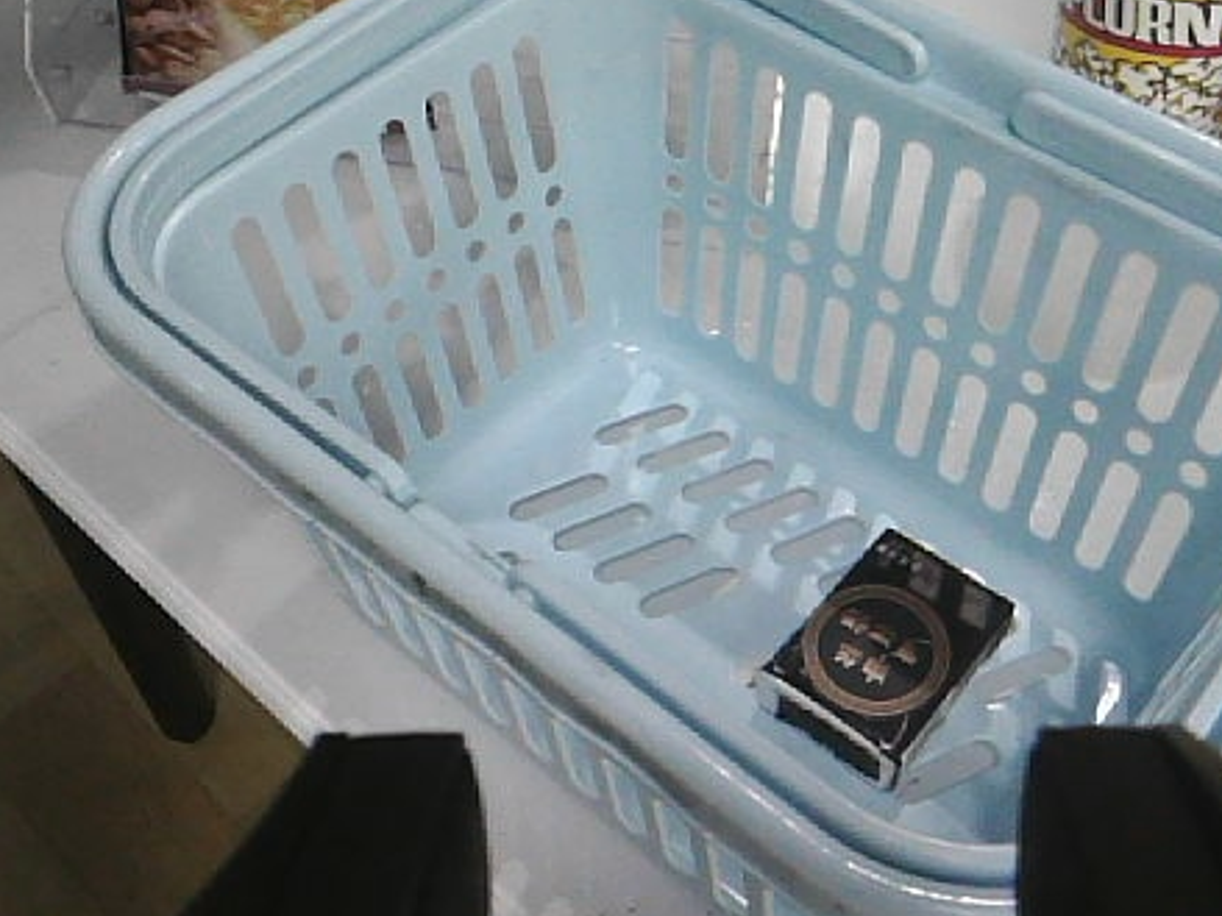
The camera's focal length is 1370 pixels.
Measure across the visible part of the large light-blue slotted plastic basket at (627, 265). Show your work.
Physical size ≈ 26.4 cm
Opposite edges: (479, 714), (1007, 53)
Size in pixels = √((1007 - 479)² + (714 - 53)²) = 846 px
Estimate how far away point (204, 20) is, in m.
0.616
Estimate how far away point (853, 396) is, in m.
0.504
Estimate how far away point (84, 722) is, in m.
1.302
